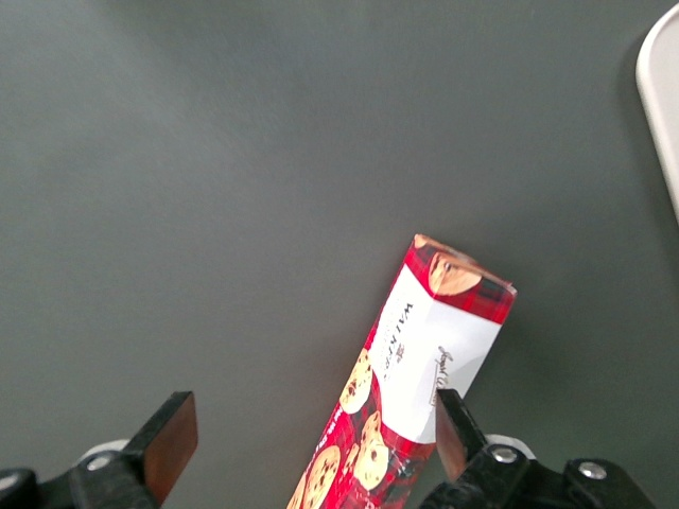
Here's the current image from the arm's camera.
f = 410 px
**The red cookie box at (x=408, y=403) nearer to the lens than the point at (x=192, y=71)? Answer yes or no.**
Yes.

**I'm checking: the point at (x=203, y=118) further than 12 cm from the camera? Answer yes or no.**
Yes.

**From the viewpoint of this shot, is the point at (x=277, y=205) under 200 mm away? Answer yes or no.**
No.

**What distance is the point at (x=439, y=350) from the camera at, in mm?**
209 mm.

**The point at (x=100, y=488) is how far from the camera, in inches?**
3.6 in.

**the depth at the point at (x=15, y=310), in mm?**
299 mm.

